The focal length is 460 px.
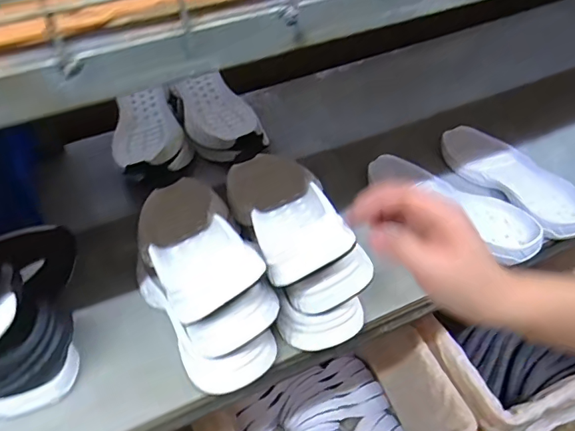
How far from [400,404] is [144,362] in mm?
821

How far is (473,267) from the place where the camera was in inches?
12.20

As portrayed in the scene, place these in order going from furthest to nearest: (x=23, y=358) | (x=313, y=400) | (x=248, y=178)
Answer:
(x=313, y=400)
(x=248, y=178)
(x=23, y=358)

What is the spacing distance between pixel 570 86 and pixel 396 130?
446mm

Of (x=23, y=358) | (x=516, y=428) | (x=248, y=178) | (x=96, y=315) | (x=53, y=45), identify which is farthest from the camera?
(x=516, y=428)

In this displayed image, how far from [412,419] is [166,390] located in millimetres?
812

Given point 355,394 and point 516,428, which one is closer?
point 516,428

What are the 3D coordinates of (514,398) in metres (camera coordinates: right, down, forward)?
(0.542, 0.439, 1.099)

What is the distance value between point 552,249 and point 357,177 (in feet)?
1.23

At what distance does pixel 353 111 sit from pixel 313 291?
0.59 meters

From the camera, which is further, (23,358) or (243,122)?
(243,122)

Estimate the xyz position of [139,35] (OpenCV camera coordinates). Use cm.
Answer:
(-8.3, -10.1, 25.8)

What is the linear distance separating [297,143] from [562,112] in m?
0.61

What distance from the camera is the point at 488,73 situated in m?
1.18

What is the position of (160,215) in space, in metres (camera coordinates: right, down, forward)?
(-0.158, 0.000, 0.571)

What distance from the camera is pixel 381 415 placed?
45.48 inches

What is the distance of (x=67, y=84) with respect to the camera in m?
0.25

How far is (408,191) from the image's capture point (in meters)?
0.32

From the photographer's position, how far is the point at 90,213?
3.176 ft

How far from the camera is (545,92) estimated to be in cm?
104.9

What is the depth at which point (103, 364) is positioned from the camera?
1.722 feet

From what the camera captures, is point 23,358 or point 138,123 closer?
point 23,358

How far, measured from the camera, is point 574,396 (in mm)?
901
